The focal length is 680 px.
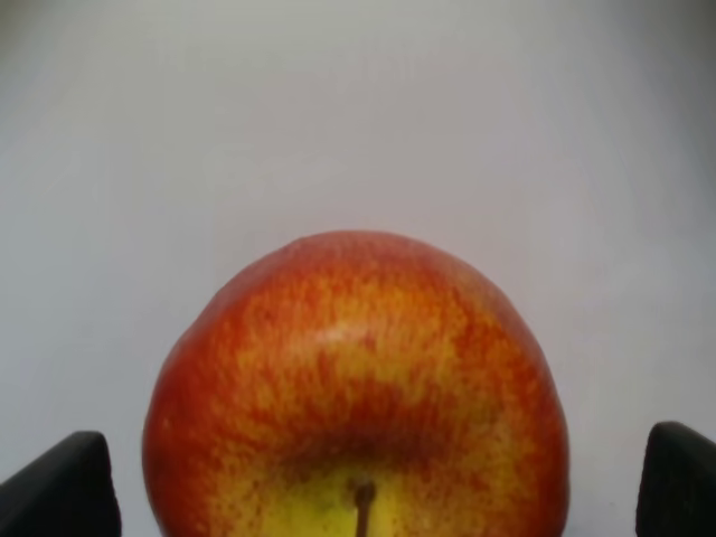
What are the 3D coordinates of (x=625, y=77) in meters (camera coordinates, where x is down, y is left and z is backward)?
(-0.044, -0.061, -0.157)

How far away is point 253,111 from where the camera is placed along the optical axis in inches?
6.46

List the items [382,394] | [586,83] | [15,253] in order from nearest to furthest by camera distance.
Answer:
[382,394]
[586,83]
[15,253]

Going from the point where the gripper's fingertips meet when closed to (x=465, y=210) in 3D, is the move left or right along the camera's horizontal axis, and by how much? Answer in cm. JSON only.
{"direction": "right", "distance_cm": 2.3}

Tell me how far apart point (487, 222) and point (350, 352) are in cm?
7.3

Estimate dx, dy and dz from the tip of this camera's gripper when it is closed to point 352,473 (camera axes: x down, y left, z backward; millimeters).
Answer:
(4, 4, 6)

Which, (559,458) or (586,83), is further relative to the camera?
(586,83)

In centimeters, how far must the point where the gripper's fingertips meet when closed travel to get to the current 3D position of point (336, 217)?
6.6

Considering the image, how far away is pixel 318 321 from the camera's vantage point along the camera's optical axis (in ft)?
0.357

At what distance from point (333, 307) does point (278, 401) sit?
1.7 centimetres

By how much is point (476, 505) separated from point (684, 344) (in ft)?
0.292

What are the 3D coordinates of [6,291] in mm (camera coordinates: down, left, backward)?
(6, 93, -182)

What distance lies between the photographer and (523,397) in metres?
0.112

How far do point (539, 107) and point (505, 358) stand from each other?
7.3cm

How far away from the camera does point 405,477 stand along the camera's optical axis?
0.113 metres

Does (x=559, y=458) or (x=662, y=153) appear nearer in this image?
(x=559, y=458)

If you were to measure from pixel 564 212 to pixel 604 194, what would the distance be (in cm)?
1.0

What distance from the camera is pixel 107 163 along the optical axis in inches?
6.70

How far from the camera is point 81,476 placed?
0.104m

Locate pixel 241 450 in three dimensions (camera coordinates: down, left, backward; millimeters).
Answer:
(28, 19, -108)

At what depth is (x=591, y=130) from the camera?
160 millimetres

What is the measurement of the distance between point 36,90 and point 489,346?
0.127 meters

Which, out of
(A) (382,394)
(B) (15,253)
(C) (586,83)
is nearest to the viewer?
(A) (382,394)

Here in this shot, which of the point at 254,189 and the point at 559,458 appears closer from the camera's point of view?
the point at 559,458

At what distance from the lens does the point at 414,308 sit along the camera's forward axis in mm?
111

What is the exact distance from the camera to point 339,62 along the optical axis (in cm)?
16.0

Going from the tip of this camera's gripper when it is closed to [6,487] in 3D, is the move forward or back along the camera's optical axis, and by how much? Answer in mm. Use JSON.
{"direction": "back", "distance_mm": 24}
